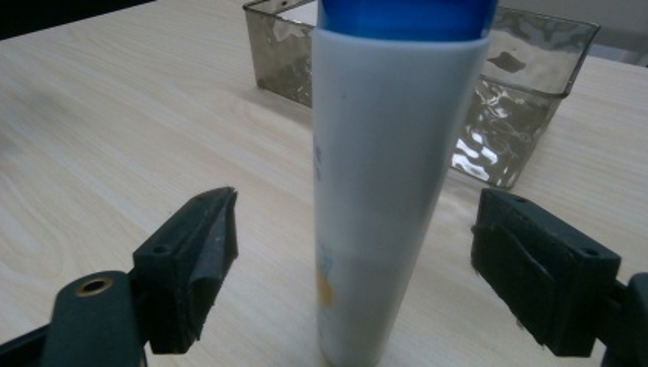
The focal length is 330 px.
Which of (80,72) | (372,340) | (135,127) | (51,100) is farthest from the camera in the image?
(80,72)

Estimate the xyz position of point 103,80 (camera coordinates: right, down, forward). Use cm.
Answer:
(-23.7, -11.1, 35.5)

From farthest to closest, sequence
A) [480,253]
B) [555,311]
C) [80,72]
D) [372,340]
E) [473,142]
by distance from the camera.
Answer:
[80,72] > [473,142] > [372,340] > [480,253] > [555,311]

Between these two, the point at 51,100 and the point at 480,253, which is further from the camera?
the point at 51,100

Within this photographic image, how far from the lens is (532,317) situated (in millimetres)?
75

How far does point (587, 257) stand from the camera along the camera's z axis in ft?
0.20

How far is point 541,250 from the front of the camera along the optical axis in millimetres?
73

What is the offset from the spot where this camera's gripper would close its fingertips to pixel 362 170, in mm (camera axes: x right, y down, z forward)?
(1, -10, -32)

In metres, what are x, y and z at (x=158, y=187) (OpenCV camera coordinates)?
(-0.119, 0.003, 0.238)

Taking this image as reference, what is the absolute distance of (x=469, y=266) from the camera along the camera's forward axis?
192 millimetres

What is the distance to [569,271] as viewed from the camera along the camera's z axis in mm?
65

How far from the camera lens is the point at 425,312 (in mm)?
173

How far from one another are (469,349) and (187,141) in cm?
24.8

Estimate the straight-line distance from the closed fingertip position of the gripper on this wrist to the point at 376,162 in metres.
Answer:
0.04

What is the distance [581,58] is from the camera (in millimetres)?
219

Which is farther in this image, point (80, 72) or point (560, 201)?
point (80, 72)

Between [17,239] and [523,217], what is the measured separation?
270 millimetres

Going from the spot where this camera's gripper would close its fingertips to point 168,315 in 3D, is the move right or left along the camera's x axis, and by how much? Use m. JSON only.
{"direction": "left", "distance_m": 0.039}

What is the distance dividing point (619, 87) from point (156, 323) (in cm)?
47.3

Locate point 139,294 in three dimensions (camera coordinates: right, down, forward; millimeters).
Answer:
(-35, 21, 64)

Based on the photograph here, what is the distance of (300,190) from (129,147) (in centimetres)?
15.1

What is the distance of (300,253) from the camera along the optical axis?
0.20m

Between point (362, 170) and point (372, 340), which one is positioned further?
point (372, 340)

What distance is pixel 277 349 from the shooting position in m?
0.16

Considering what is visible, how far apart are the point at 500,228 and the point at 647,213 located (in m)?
0.22

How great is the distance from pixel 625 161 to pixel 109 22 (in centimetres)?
63.4

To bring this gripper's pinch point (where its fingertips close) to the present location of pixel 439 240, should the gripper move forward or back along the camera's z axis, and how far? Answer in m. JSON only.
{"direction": "forward", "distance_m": 0.093}
